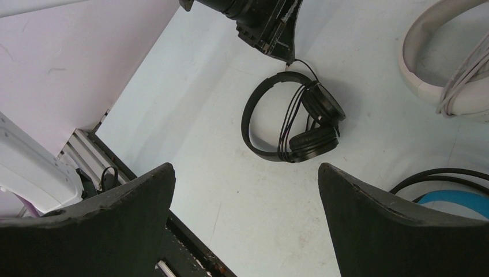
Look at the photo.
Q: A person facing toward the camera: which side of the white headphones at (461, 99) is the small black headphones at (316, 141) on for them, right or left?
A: right
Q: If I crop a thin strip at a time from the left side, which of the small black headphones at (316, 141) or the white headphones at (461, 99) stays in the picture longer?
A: the white headphones
